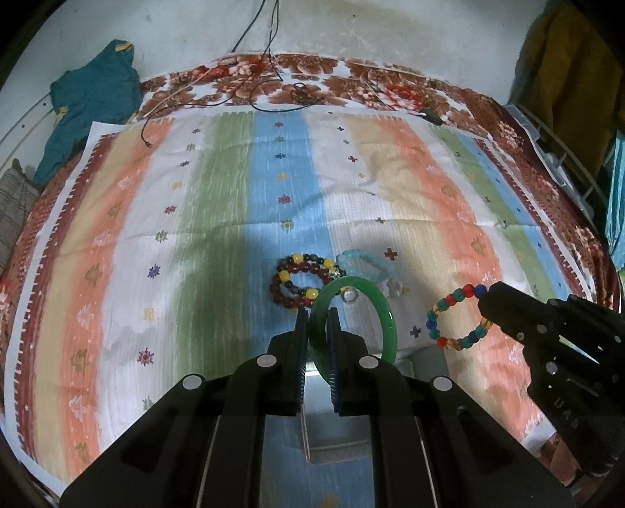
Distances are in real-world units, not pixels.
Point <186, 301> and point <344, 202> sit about 11 inches from each other.
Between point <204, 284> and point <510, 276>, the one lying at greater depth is point <510, 276>.
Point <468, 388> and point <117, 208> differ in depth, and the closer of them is point <468, 388>.
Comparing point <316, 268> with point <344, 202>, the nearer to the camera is point <316, 268>.
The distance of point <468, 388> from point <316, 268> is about 10 inches.
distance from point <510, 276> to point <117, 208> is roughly 29 inches
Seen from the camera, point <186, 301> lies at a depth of 10 inches.
